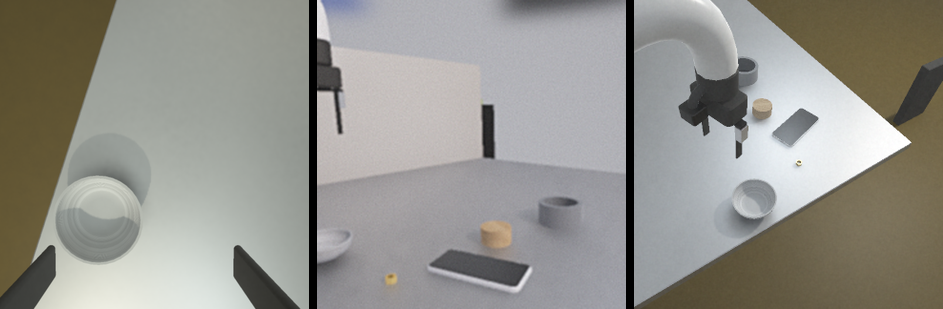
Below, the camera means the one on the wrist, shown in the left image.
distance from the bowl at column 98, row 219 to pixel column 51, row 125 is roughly 0.965 m
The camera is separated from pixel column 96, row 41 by 1.156 m.
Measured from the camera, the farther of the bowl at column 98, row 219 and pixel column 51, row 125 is pixel column 51, row 125.
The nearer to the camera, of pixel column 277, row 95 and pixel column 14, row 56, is pixel column 277, row 95.
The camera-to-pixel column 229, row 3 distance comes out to 0.320 m.
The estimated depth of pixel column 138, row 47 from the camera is 0.316 m.
